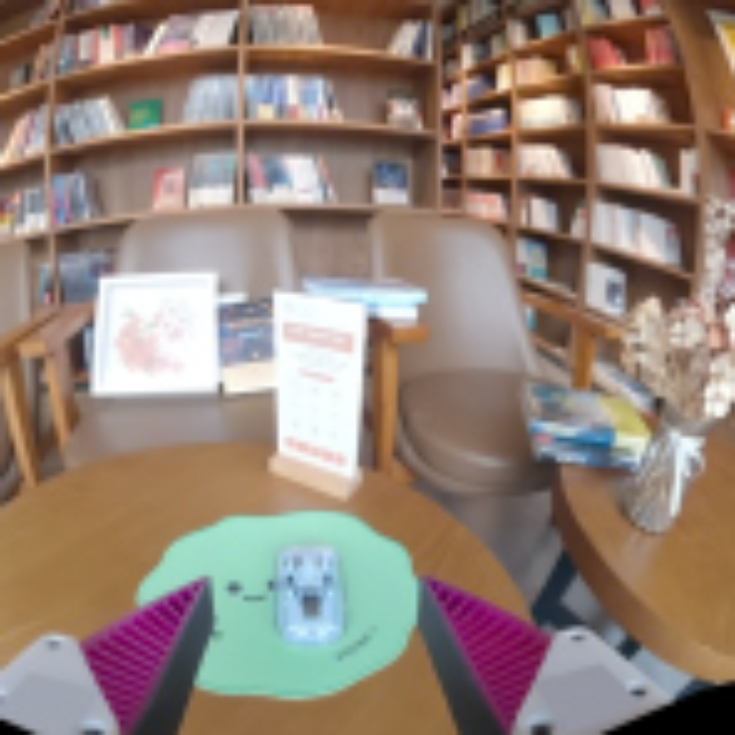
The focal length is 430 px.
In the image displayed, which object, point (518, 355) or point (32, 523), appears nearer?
point (32, 523)

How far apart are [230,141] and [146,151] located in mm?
417

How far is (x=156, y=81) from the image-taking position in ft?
5.188

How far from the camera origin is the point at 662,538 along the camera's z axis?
424 millimetres

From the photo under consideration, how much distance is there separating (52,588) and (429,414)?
2.482 ft

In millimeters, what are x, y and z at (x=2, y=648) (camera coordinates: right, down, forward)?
(-308, 231, 205)

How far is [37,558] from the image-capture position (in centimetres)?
31.3

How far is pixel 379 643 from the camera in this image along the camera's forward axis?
0.298 meters

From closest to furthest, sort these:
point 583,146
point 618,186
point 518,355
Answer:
point 518,355 < point 618,186 < point 583,146

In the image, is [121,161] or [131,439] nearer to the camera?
[131,439]

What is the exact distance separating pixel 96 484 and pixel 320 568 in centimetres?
30.5

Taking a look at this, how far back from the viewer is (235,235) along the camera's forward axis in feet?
3.356

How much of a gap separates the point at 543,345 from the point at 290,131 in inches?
81.87

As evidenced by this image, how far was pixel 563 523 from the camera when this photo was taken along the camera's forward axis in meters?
0.491

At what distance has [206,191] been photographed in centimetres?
166.4

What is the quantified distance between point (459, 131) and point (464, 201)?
2.237ft

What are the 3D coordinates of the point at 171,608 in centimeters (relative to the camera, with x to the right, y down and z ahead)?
(-6.1, 7.6, 11.3)

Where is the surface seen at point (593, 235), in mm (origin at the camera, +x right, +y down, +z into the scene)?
(1315, -789, 2184)

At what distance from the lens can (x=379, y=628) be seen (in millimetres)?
313

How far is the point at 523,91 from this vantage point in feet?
8.057

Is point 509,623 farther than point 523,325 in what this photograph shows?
No

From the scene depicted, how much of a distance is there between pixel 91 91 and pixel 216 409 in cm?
191.4

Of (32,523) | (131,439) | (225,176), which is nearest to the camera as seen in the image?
(32,523)
